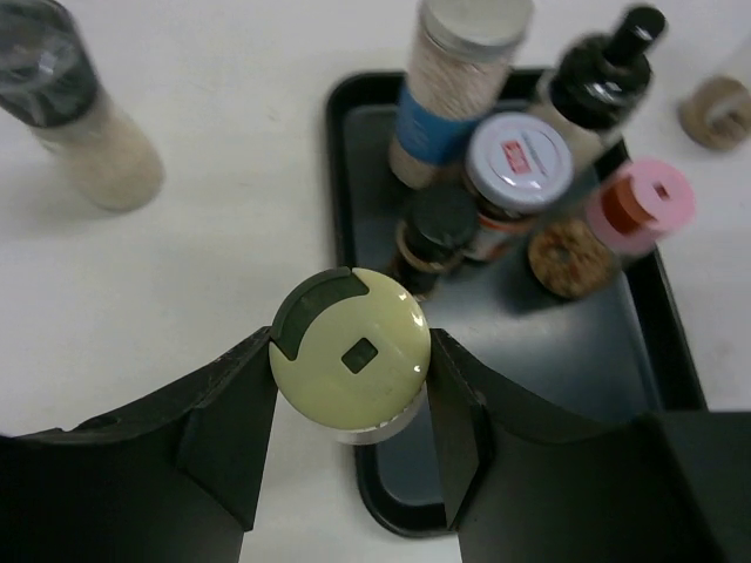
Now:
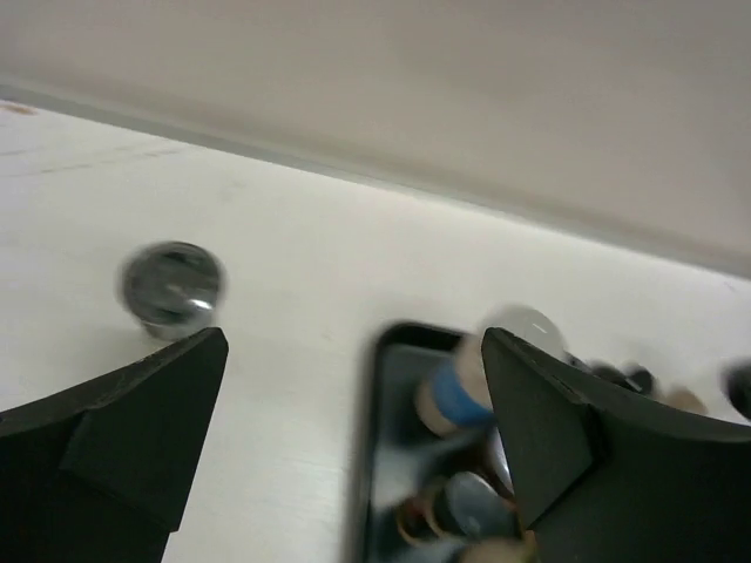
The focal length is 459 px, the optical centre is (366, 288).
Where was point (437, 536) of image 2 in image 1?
[424, 273]
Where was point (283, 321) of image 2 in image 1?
[218, 114]
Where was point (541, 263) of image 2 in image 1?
out of view
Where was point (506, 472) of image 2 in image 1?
[484, 181]
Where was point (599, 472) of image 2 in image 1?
on the gripper
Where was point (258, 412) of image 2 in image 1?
[214, 212]
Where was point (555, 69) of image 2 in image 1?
out of view
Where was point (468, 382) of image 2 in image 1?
[422, 92]
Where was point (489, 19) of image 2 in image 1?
out of view
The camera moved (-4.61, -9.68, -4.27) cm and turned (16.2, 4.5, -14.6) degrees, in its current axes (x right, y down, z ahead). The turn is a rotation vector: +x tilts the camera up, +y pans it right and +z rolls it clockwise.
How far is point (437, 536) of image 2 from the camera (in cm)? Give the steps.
Match in image 1: (424, 273)
Lens distortion: small
Corrected for the turn = (424, 273) rotated by (-16.2, -4.5, 14.6) degrees = (374, 415)
Shift in y = 415 - 536 = -121 px
Pixels from centre = 415 - 288 = 127 px
Depth = (focal length * move down - pixels from centre * move ahead) / shift = (459 * (-9.68) - 127 * (-4.27)) / (-121) = (-4443.12 - (-542.29)) / (-121) = -3900.83 / (-121) = 32.2 cm
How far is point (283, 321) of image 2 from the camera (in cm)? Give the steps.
Match in image 1: (218, 114)
Lens distortion: small
Corrected for the turn = (218, 114) rotated by (-16.2, -4.5, 14.6) degrees = (221, 214)
Shift in y = 214 - 321 = -107 px
Pixels from centre = 214 - 288 = -74 px
Depth = (focal length * move down - pixels from centre * move ahead) / shift = (459 * (-9.68) - (-74) * (-4.27)) / (-107) = (-4443.12 - 315.98) / (-107) = -4759.1 / (-107) = 44.5 cm
